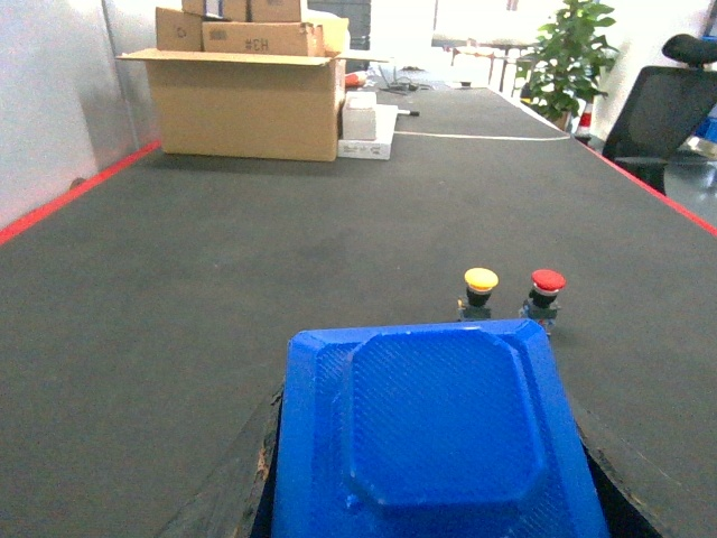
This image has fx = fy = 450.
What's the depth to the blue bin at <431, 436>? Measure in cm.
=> The camera sees the blue bin at <431, 436> at a depth of 6.7 centimeters.
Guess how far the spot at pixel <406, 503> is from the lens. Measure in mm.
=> The range from the camera to the spot at pixel <406, 503> is 61 millimeters.
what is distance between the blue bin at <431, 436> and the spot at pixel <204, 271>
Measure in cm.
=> distance from the blue bin at <431, 436> to the spot at pixel <204, 271> is roughly 66.4 centimeters
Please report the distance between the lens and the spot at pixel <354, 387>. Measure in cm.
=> From where the picture was taken, the spot at pixel <354, 387> is about 7.1 centimeters away.
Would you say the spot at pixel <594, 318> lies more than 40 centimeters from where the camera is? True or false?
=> true
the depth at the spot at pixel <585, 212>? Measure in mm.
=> From where the picture was taken, the spot at pixel <585, 212> is about 945 millimeters away.
